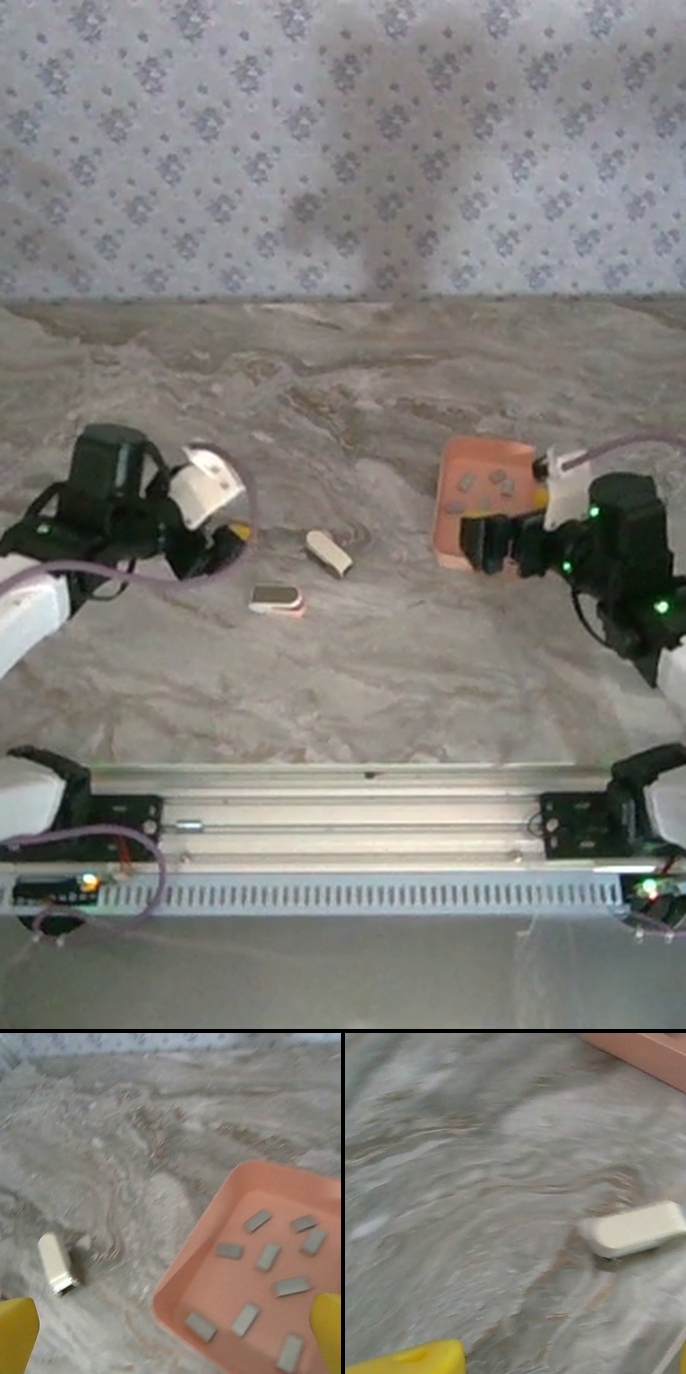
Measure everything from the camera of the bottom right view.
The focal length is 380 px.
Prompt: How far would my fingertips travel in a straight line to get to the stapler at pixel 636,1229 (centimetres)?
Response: 14.9 centimetres

